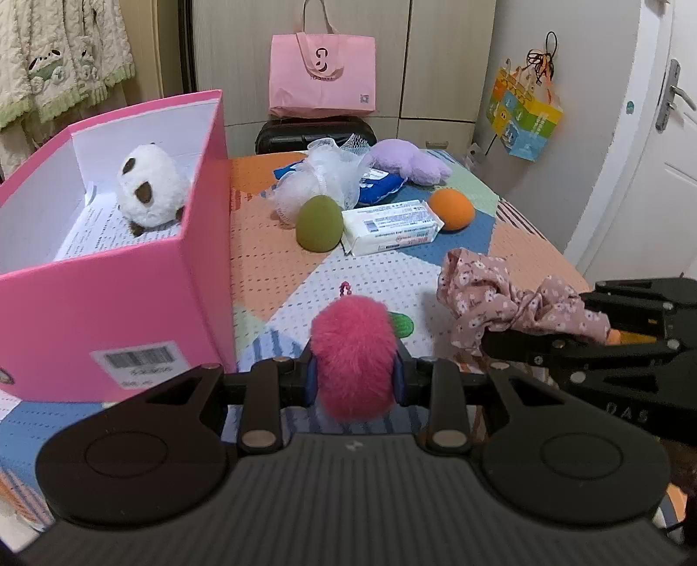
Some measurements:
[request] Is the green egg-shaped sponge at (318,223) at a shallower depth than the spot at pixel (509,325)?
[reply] no
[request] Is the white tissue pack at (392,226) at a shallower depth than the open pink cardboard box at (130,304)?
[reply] no
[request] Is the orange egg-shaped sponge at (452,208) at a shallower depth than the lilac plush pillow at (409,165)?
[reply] yes
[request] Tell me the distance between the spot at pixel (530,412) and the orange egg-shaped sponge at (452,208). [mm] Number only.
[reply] 242
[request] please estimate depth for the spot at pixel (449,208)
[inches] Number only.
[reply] 11.1
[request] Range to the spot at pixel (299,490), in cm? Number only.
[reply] 4.6
